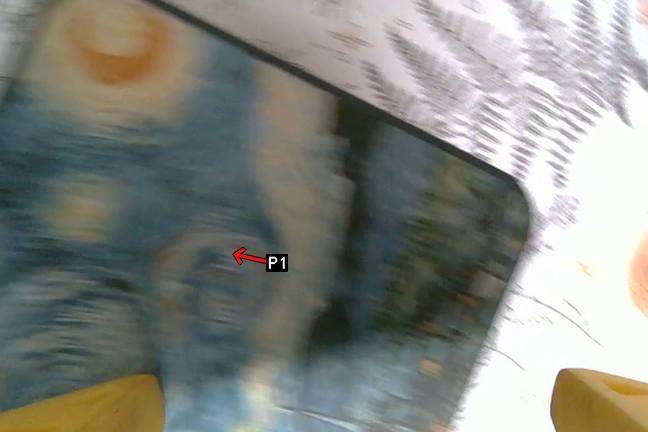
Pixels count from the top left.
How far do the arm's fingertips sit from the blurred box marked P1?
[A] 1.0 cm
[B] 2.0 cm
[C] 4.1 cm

C

